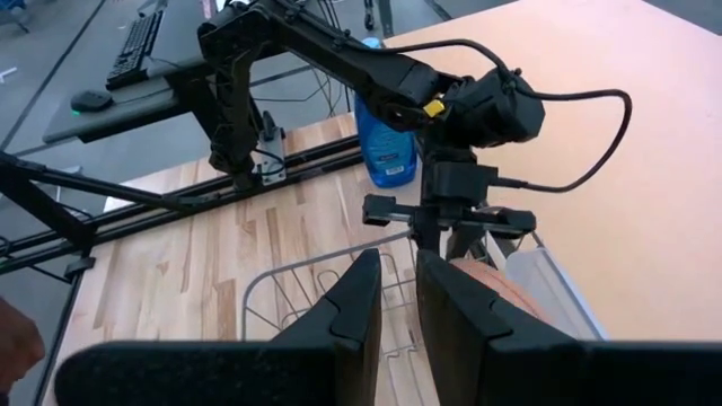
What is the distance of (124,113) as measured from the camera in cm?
91.9

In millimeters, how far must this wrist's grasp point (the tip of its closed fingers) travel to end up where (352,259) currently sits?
525

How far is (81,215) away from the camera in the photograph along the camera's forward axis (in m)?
0.76

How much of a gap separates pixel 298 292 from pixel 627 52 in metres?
0.94

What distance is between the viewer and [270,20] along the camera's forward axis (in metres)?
0.42

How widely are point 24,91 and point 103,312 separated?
3.63 metres

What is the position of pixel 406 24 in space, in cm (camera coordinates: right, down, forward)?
(33.8, -145.0, 294.2)

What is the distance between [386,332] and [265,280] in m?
0.23

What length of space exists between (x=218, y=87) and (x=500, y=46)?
0.77 m

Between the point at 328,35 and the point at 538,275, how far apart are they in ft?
1.19

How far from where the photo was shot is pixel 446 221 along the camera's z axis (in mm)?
382

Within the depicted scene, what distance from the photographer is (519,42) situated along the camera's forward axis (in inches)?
38.60

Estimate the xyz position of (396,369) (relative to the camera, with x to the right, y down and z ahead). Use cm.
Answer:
(4.3, 22.7, 50.0)

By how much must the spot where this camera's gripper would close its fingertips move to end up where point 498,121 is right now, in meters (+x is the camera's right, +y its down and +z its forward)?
(0.120, -0.100, 0.249)

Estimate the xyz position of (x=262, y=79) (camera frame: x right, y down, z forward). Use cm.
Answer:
(-73.4, -88.9, 261.0)

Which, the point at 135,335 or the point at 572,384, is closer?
the point at 572,384

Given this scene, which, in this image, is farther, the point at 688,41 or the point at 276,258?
the point at 688,41

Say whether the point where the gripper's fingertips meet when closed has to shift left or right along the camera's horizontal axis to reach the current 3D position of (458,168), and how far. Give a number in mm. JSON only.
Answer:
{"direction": "right", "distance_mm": 81}

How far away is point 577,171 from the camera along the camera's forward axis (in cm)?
66.7

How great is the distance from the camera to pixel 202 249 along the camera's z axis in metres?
0.70

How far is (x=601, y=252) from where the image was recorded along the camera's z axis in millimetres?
560

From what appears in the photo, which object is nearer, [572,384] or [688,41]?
[572,384]

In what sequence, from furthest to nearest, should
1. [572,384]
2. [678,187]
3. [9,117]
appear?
[9,117], [678,187], [572,384]

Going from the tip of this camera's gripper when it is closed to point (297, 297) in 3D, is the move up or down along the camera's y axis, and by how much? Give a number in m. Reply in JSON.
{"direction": "down", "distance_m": 0.136}

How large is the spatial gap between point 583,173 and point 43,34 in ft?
17.78

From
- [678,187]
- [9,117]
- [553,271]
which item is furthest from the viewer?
[9,117]

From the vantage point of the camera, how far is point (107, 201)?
2.750 feet
